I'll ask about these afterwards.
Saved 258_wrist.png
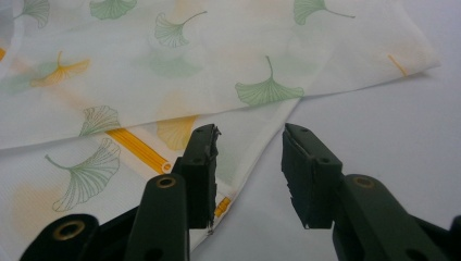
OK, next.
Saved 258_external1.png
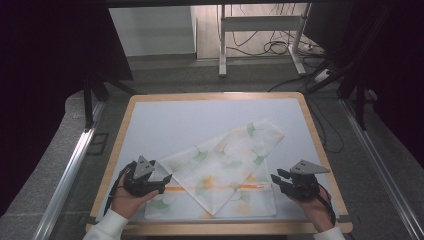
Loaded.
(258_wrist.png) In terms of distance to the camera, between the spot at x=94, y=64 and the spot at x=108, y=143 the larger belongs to the spot at x=94, y=64.
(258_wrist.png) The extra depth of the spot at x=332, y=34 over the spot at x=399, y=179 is 8.6 centimeters.
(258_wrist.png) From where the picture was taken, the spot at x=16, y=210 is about 15.4 centimeters away.
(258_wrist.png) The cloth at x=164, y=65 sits 22.9 centimeters from the camera.
